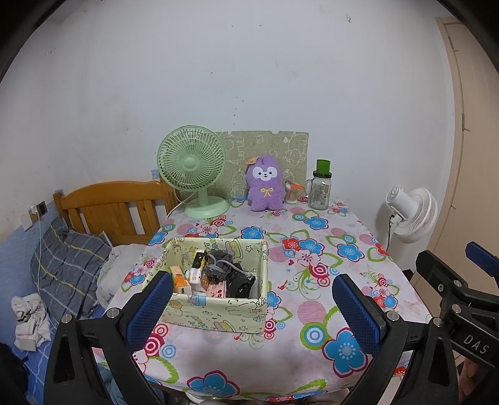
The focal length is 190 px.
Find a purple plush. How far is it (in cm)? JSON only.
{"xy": [264, 174], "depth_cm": 69.5}
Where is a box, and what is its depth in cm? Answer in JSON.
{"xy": [193, 311], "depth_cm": 26.0}
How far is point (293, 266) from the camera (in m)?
0.436
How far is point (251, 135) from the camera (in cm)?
71.4
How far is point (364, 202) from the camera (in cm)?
85.2
